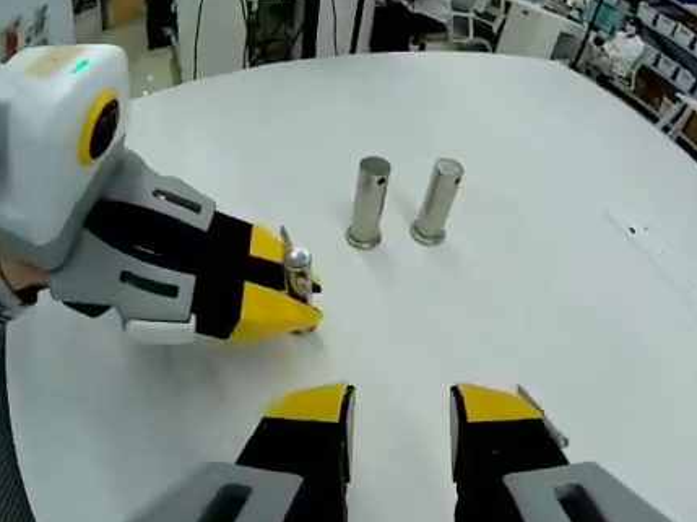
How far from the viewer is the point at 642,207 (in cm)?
31.9

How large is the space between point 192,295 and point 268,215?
0.429 ft

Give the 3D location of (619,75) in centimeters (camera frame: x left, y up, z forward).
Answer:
(-295.2, 201.1, 247.2)

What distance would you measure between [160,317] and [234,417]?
75 mm

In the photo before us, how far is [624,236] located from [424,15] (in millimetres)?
2136

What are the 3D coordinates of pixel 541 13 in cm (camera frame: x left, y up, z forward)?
(-171.0, 223.8, 214.3)

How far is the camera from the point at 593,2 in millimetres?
2107

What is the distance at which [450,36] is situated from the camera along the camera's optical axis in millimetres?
1881

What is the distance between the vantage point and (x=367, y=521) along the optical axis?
13.5 cm

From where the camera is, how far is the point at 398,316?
0.212 m

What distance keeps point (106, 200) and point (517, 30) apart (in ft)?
11.724

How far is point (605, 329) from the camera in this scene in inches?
8.22

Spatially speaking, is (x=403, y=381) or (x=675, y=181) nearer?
(x=403, y=381)

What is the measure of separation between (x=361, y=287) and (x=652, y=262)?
31.3 centimetres

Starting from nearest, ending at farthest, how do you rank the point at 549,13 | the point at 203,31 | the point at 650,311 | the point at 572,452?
the point at 572,452 < the point at 650,311 < the point at 203,31 < the point at 549,13

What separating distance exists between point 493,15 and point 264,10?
2332mm

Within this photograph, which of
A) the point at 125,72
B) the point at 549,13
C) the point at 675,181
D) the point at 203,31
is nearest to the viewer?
the point at 125,72

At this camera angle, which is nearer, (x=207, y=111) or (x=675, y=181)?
(x=207, y=111)

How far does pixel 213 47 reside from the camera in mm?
1505

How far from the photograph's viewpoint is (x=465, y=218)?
0.892ft

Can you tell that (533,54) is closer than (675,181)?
No

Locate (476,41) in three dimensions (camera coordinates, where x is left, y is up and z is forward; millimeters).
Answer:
(-1267, 2231, 2798)

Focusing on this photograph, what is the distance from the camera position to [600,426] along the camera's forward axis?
161 millimetres
